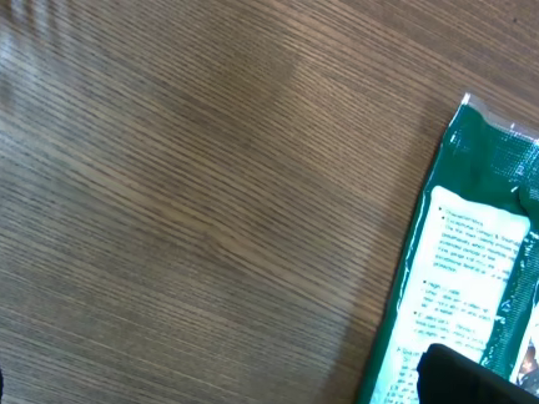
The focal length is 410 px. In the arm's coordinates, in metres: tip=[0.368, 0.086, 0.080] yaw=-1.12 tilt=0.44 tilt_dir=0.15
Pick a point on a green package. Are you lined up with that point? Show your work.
Green package: at (500, 291)
Where the gripper would land: (181, 289)
Error right in the picture ≈ 0.160 m
Error up in the picture ≈ -0.002 m
Picture right, in the arm's axes = (cos(yaw), sin(yaw)) = (cos(-1.12), sin(-1.12)) = (0.436, -0.900)
Picture up, in the arm's axes = (-sin(yaw), cos(yaw)) = (0.900, 0.436)
Move = error right × picture right + error up × picture up = 0.160 × (0.436, -0.900) + (-0.002) × (0.900, 0.436) = (0.068, -0.145) m
New position = tip + move = (0.368, 0.086) + (0.068, -0.145) = (0.436, -0.059) m
Distance to move = √(0.068² + (-0.145)²) = 0.160 m
Lined up (within 0.02 m)? 0.160 ≥ 0.02, so no
